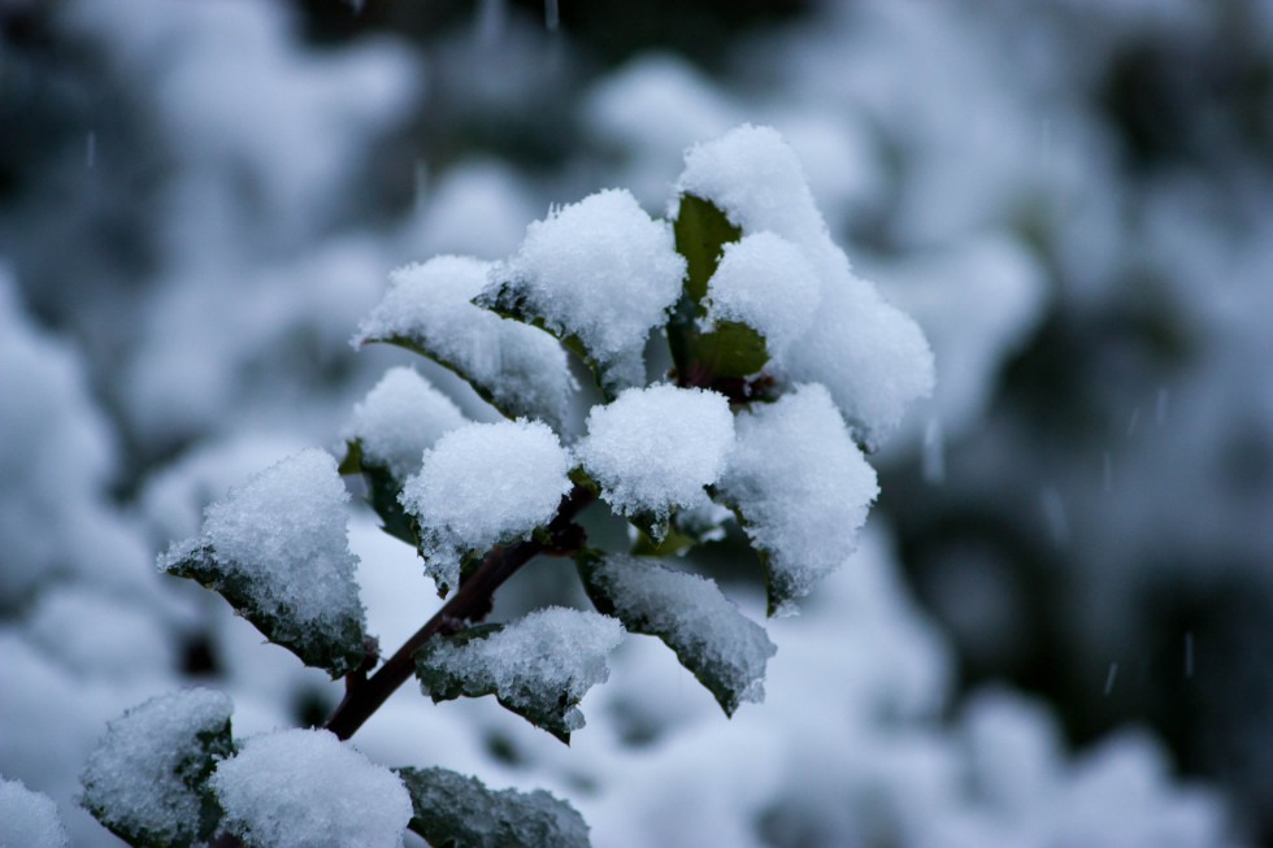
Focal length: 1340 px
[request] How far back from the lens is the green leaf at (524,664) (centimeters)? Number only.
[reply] 26.4
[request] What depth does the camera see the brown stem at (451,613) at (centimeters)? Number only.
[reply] 29.7
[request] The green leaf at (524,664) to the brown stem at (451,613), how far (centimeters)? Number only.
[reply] 3.9
